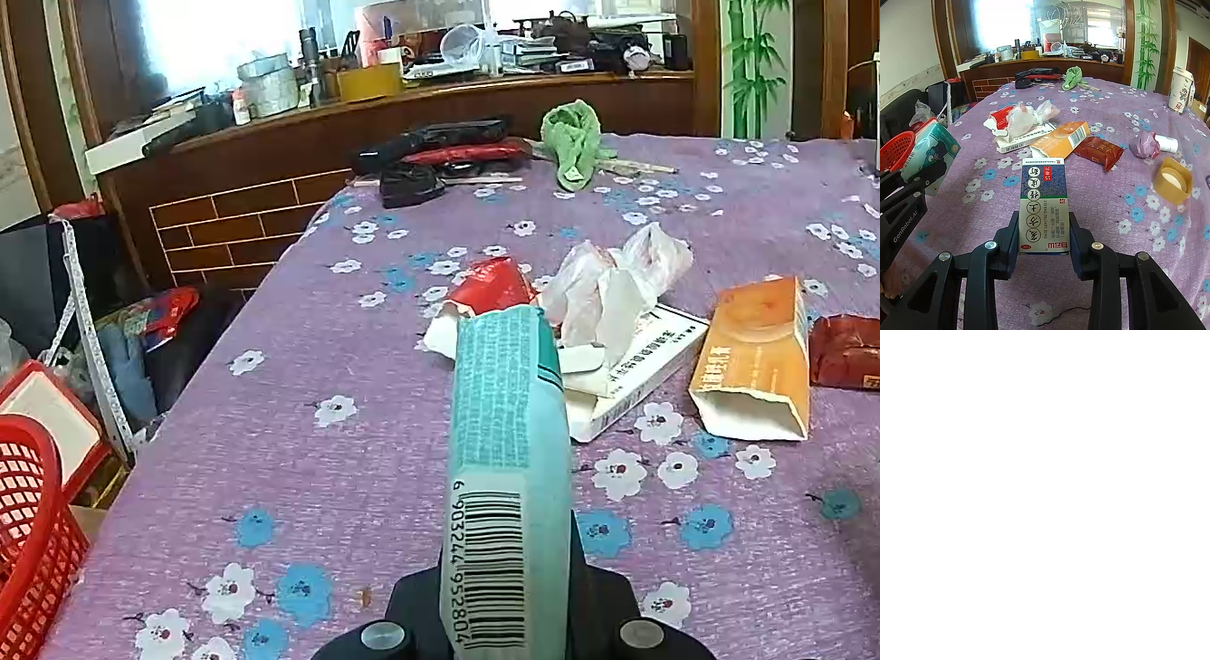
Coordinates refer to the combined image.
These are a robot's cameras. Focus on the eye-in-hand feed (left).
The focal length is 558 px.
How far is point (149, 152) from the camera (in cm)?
81.1
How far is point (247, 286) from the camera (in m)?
1.034
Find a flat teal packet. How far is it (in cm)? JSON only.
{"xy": [507, 468], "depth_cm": 9.0}
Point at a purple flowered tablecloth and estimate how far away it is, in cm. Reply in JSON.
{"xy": [354, 505], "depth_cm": 22.4}
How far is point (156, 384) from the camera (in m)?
0.800
